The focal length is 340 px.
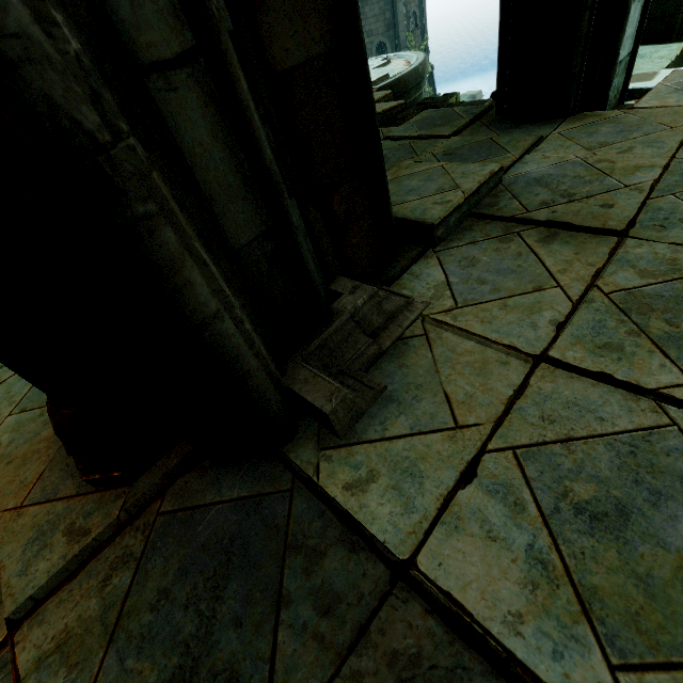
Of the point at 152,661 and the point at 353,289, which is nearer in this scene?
the point at 152,661

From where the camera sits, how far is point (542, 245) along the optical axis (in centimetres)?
177

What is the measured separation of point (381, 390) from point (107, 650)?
1.21 meters

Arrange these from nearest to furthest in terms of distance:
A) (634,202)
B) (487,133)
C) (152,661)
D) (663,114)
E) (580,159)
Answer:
(152,661), (634,202), (580,159), (663,114), (487,133)

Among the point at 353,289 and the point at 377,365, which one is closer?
the point at 377,365

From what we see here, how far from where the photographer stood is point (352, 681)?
836 mm

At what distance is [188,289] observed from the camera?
85 cm

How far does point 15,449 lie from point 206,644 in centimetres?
160

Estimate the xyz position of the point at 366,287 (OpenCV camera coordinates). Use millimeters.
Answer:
(119, -256, 1621)

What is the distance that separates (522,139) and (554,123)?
1.43 feet

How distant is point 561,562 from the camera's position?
875mm

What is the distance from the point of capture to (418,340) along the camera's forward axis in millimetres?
1549

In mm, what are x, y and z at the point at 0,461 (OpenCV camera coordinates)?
(-1777, 626, 1780)

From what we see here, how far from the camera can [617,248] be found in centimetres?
162

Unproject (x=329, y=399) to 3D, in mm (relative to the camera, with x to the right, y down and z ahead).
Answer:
(-44, 207, 1213)

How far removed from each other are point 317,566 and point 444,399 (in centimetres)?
71

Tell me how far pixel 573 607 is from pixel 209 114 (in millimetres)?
1541

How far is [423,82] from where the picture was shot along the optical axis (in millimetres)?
7789

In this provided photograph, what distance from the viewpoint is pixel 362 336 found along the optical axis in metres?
1.55

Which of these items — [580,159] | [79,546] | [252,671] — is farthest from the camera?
[580,159]

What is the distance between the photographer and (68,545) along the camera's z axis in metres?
1.29

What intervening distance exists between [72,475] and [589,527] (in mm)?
1970

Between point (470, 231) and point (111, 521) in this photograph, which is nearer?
point (111, 521)
